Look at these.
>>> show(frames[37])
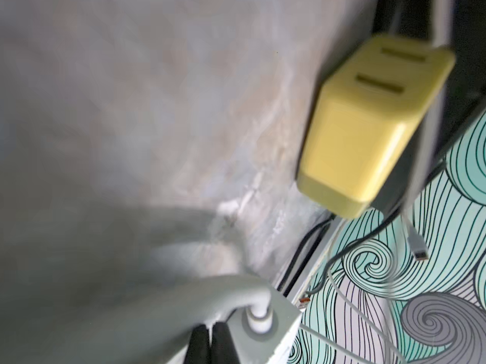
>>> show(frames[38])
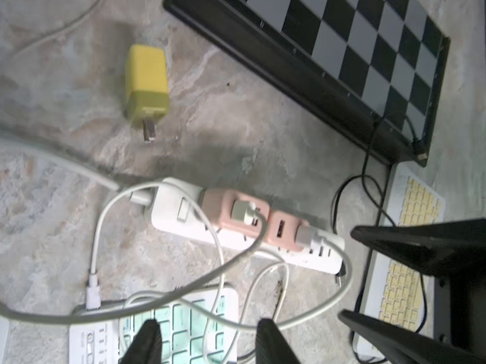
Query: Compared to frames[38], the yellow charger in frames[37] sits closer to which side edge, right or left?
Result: Right
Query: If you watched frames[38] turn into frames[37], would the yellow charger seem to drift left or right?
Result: Right
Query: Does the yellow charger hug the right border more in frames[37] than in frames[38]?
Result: Yes
